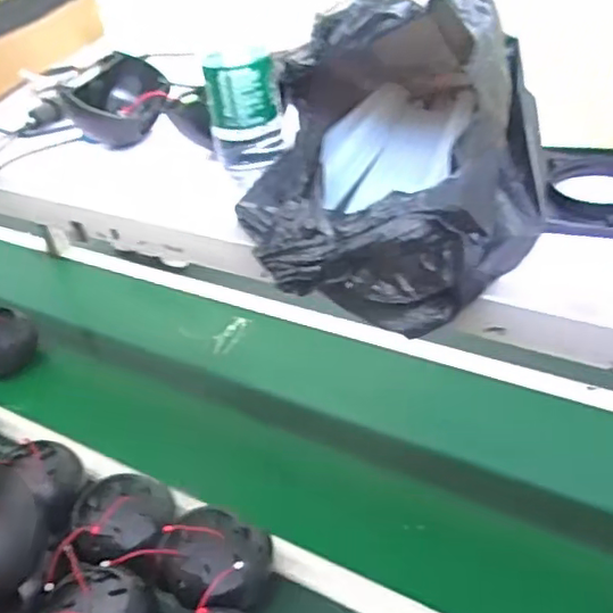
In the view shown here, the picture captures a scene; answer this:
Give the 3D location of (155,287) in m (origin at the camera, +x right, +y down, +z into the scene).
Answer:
(-0.334, -0.043, 1.439)

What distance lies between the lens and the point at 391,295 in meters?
0.452

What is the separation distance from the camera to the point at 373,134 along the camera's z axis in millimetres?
633

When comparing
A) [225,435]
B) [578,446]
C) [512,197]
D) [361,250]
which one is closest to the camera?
[361,250]

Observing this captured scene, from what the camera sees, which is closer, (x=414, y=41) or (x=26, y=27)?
(x=414, y=41)

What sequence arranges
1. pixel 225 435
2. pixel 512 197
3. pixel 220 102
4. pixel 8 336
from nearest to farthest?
pixel 512 197 < pixel 220 102 < pixel 8 336 < pixel 225 435

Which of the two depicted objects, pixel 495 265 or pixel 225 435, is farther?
pixel 225 435

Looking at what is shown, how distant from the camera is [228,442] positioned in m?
1.290

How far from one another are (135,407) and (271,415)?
0.280 m

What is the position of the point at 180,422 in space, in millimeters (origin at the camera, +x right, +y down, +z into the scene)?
(-253, 233, 1309)

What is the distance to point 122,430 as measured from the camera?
131.6cm

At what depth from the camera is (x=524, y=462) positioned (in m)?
1.087

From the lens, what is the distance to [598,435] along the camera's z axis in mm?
1012

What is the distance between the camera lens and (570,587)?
0.970 meters

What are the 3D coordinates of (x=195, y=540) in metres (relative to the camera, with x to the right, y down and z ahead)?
(-0.136, 0.285, 0.796)

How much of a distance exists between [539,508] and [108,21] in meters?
1.106

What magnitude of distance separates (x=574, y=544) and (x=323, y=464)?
460 millimetres

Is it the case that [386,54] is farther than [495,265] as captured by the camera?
Yes

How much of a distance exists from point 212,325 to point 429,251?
3.409 ft

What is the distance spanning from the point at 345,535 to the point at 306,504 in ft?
0.301

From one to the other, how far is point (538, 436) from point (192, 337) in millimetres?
749

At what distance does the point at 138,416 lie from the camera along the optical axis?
1318 mm

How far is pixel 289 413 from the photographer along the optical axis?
4.175 feet
